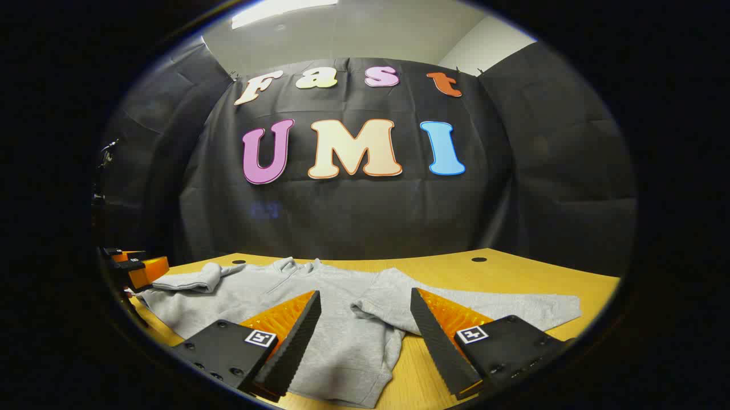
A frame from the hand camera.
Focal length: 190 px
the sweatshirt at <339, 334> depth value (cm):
19.8
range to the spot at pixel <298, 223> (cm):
69.9
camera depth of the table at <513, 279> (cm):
32.8
